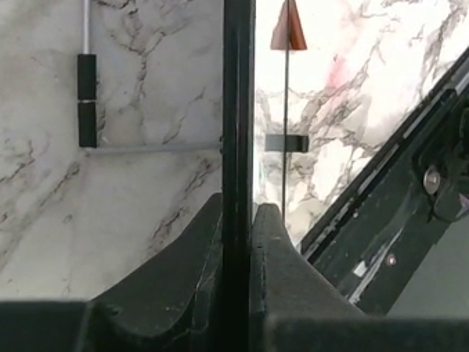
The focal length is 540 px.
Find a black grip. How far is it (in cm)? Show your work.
Location: (86, 63)
Opposite edges: (86, 54), (86, 100)
Apparent span = 100 - 54 = 46 px
Physical span ≈ 2.6 cm
Depth = focal length * physical span / apparent span = 540 * 2.6 / 46 = 30.5 cm
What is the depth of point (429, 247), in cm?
59.0
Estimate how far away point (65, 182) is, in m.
0.31
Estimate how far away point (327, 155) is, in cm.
46.5
